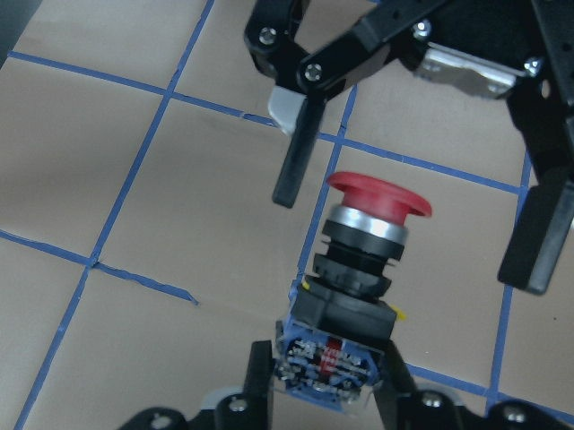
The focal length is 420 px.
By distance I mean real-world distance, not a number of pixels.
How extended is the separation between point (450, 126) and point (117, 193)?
1.440 feet

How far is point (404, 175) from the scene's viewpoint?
1.740 feet

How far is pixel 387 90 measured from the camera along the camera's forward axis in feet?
1.861

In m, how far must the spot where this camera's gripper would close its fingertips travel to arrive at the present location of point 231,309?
0.333

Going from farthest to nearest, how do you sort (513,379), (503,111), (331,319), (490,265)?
(503,111)
(490,265)
(513,379)
(331,319)

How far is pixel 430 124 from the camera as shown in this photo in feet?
1.810

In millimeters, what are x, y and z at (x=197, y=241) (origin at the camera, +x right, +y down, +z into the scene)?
(-111, 30, 504)

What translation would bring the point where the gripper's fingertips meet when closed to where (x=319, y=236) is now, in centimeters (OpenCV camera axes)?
(2.4, -3.3, 34.6)

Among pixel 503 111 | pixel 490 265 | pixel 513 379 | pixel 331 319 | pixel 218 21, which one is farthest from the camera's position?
pixel 218 21

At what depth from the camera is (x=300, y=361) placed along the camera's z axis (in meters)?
0.137

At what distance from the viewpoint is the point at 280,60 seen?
149 millimetres

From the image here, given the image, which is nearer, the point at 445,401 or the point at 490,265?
the point at 445,401

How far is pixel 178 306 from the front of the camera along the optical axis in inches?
18.93

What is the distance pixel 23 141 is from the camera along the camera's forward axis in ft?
1.786

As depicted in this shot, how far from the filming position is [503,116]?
55.6cm

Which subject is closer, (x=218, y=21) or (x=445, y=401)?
(x=445, y=401)

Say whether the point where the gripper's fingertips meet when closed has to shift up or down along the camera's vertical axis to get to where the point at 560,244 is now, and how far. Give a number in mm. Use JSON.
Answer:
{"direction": "up", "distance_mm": 48}

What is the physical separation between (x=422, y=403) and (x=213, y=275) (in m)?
0.402

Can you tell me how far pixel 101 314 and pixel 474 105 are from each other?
54.1cm

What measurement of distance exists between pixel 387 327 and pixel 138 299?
408 mm

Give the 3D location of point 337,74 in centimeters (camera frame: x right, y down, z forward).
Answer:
(1.7, -5.0, 14.6)

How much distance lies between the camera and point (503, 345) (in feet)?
1.537

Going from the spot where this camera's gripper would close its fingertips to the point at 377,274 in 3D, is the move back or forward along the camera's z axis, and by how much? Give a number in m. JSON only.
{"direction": "back", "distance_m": 0.020}

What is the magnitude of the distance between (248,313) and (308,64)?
375 millimetres

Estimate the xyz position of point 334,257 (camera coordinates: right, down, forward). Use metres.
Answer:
(0.015, 0.014, 0.143)

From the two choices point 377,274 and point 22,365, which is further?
point 22,365

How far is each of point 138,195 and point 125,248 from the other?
6.8 cm
